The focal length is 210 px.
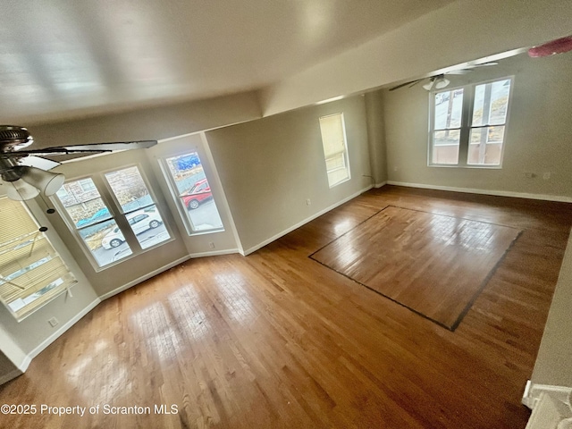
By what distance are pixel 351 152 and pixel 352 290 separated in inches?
149

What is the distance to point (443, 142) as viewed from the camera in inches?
192

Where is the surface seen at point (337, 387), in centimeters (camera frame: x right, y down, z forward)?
(45, 151, 186)

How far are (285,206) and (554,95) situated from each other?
4735 millimetres

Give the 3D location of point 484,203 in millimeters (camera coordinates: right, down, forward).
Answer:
(3936, -221, 4211)

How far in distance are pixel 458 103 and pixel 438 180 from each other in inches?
66.2

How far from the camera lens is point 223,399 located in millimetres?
1940

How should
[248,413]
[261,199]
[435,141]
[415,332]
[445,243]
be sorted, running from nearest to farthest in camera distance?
[248,413] < [415,332] < [445,243] < [261,199] < [435,141]

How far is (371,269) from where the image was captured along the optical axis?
3.13 metres

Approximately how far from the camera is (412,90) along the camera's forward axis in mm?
4883

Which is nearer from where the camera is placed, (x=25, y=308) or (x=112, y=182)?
(x=25, y=308)

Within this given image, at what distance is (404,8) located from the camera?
1092 millimetres

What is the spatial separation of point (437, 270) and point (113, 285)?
207 inches

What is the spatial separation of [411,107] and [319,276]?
4.64 metres

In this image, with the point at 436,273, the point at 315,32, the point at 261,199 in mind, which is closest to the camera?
the point at 315,32

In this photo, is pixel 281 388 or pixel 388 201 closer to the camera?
pixel 281 388

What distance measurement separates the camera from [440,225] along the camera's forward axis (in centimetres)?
381

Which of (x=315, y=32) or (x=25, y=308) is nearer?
(x=315, y=32)

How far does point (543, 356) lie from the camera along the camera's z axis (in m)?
1.25

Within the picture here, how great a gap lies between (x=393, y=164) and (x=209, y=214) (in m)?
5.00

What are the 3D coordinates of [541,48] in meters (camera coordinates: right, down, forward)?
(1.67, -1.09, 1.39)

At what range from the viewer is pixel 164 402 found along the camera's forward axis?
2.00 metres

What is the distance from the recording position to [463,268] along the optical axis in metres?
2.81
